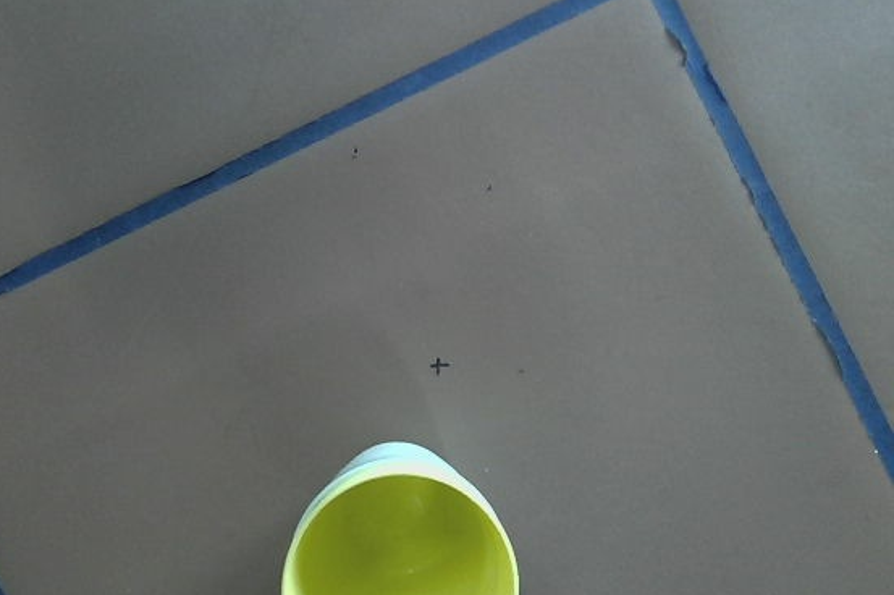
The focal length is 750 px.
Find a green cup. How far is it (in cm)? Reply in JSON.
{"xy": [400, 569], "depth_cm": 33.0}
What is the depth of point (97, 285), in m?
0.353
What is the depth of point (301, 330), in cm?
34.8
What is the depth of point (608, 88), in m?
0.345
